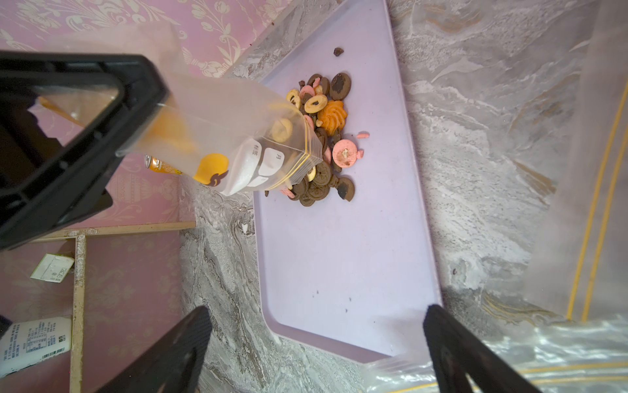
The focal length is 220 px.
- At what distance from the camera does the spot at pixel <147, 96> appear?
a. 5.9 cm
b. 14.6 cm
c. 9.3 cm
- c.
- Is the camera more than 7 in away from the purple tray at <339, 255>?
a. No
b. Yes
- b.
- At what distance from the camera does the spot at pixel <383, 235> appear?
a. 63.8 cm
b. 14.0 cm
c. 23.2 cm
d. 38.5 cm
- c.
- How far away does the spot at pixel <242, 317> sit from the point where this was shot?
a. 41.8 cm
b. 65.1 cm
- a.
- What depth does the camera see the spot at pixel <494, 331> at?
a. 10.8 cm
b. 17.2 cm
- b.
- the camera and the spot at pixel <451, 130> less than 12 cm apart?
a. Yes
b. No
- b.
